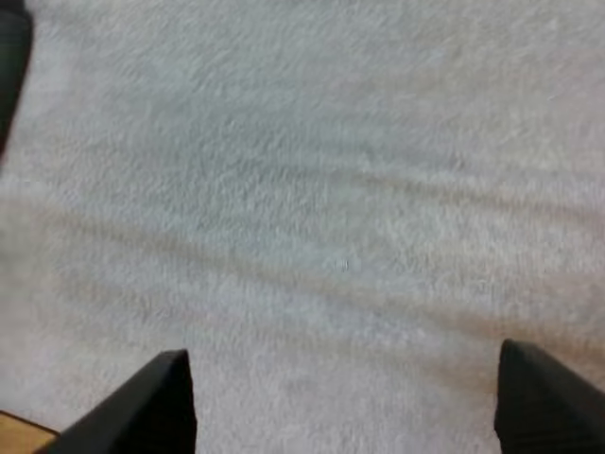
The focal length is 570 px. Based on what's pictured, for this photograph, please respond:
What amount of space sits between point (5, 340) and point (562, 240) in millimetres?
400

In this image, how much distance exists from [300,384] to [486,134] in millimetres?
185

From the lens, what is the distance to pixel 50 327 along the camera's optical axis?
1.417 ft

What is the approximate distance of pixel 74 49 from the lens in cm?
46.4

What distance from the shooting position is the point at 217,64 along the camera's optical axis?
0.412 m

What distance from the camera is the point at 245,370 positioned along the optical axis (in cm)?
37.0

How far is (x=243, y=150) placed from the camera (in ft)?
1.291

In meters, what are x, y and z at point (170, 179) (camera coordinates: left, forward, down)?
(0.099, 0.413, -0.041)

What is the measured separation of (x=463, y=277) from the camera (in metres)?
0.328

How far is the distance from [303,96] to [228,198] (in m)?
0.085

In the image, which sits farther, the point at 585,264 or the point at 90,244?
the point at 90,244

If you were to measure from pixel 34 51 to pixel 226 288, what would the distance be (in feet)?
0.895

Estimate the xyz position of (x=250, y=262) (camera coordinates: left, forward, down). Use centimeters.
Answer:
(3.9, 38.0, 1.8)

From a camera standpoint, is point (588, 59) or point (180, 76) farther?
point (180, 76)

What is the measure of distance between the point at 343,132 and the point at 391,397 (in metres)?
0.164

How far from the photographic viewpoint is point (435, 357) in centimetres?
32.8

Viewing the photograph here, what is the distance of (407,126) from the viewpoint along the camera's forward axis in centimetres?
35.0

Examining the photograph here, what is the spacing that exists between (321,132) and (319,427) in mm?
183

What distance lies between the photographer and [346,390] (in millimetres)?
344

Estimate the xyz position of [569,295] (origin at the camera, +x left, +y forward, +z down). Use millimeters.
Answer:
(-137, 307, 32)

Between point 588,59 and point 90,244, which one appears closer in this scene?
point 588,59
